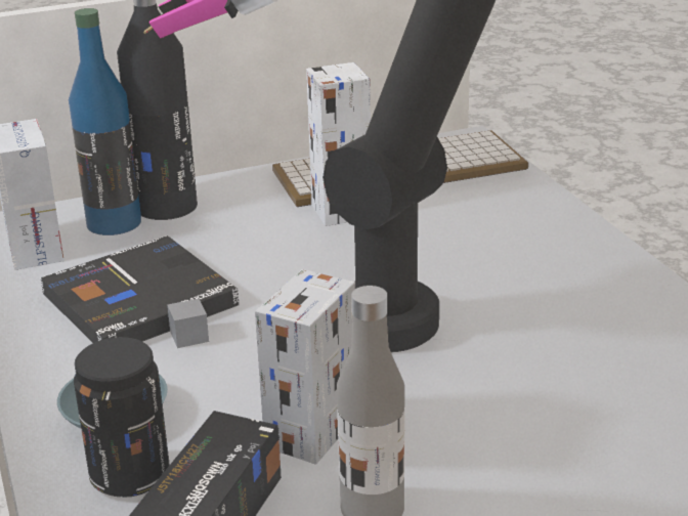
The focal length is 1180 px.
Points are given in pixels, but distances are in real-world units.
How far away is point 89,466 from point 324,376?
0.239 meters

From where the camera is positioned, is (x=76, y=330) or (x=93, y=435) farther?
(x=76, y=330)

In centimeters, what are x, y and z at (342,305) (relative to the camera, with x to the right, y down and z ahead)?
(-0.2, 4.6, 113.7)

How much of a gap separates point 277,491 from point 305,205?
613 millimetres

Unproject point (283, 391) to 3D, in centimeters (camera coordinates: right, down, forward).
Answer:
(-5.9, 12.9, 113.8)

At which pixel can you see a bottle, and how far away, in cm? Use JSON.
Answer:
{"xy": [371, 415], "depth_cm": 101.8}

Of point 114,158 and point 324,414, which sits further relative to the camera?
point 114,158

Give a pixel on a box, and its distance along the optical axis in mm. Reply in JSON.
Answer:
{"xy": [304, 360], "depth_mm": 1106}

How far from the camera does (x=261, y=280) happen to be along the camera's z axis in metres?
1.485

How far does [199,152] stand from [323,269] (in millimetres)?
420

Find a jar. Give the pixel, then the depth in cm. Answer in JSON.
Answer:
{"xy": [121, 416], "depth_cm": 107.2}

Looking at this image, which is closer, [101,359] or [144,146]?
[101,359]

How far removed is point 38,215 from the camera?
149.8 centimetres

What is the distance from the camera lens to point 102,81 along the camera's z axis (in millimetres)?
1512

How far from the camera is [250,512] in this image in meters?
1.083

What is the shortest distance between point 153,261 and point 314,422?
43.3 centimetres

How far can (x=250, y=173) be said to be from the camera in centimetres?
176.7

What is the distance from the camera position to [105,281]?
144.1 cm

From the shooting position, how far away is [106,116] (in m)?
1.521

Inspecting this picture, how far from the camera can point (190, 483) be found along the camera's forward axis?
3.411ft
